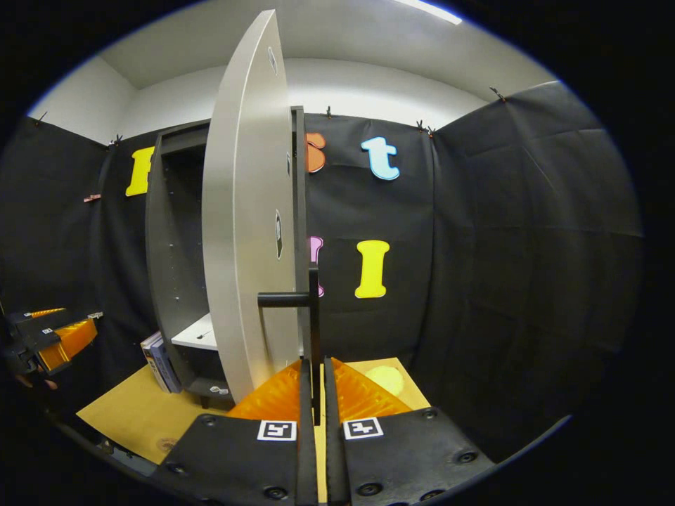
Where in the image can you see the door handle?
(313,330)

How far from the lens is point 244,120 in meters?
0.073

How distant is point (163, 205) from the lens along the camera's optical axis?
14.65 inches

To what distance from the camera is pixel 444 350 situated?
2.753 feet

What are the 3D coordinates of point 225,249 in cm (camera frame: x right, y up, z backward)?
(-3.7, 0.2, -6.8)

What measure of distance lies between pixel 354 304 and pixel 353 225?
38.1 centimetres

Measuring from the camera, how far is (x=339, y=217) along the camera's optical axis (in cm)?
90.7

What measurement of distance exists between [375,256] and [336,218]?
244 millimetres

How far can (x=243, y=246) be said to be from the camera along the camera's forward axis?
79 mm

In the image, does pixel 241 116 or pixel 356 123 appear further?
pixel 356 123

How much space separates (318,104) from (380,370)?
131.4 cm

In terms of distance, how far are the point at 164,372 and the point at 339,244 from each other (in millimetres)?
812

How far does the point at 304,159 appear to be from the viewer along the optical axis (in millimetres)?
360

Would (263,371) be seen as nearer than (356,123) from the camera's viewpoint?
Yes

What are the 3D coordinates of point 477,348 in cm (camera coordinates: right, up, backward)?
(54.0, -39.2, -65.9)

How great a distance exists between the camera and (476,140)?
0.654 meters

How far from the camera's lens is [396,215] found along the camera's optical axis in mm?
946

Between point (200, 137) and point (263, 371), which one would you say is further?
point (200, 137)
